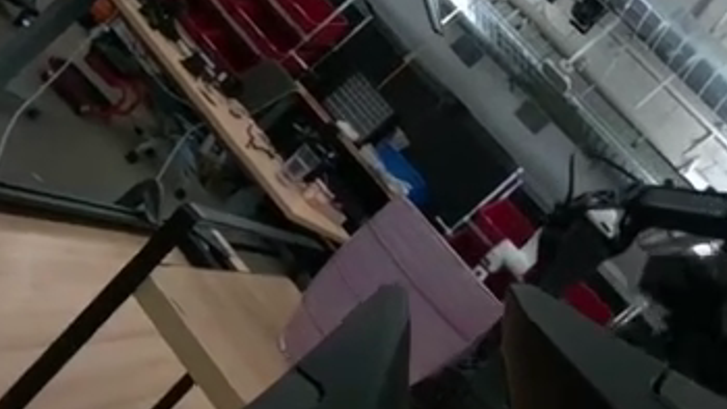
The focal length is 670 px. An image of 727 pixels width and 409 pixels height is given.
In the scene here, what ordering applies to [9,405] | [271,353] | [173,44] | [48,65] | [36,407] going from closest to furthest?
1. [9,405]
2. [271,353]
3. [36,407]
4. [173,44]
5. [48,65]

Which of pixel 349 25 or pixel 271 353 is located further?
pixel 349 25

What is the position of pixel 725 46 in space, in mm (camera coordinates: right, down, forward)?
(1993, -868, 3574)

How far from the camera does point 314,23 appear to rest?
4.731 metres

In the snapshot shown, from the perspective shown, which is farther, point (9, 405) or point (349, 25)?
point (349, 25)

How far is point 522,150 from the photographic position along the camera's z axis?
472.6 cm

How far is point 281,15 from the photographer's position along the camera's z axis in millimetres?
4717

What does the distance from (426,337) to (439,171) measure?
426.8cm

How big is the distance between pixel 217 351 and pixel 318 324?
7.3cm

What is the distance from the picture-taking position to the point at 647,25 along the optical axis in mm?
3682

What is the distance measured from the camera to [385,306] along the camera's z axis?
9.4 cm

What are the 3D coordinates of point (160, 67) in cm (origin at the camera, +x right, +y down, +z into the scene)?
(-68.2, -46.4, 231.0)

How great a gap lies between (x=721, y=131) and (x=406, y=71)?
2.091 m

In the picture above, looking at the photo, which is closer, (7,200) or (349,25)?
(7,200)

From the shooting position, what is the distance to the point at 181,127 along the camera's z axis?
3780mm

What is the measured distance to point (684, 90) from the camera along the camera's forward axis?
4026mm

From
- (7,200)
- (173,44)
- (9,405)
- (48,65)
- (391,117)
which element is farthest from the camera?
(391,117)

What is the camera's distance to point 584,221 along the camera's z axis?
31.30 inches

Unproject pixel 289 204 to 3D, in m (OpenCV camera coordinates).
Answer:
(-0.227, 0.000, 2.122)

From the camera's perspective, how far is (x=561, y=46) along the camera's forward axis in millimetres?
4492

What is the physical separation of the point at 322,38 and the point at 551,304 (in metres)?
4.830

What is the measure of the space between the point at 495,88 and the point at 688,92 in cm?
132.4

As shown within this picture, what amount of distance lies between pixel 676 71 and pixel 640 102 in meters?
0.616
